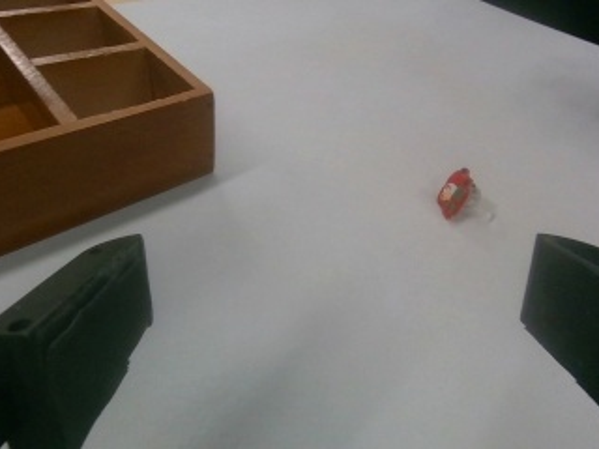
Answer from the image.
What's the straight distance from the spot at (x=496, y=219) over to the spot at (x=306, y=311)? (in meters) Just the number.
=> 0.135
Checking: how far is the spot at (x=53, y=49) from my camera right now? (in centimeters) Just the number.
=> 24.9
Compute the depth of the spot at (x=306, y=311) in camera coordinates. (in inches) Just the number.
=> 7.2
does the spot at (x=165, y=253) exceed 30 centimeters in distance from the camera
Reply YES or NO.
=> NO
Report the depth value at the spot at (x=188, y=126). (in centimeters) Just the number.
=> 20.3
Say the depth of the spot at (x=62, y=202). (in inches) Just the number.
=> 7.2
